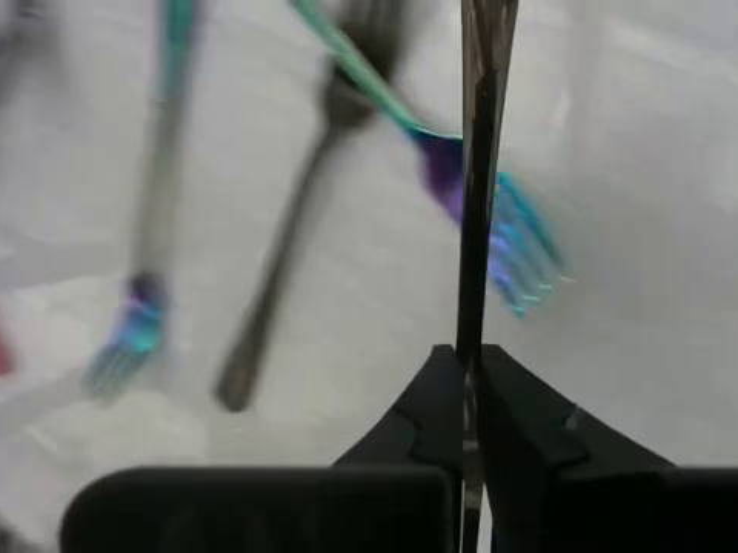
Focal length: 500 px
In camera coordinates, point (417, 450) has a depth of 2.4 inches.
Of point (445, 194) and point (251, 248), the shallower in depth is point (445, 194).
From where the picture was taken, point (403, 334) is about 7.5 inches away.
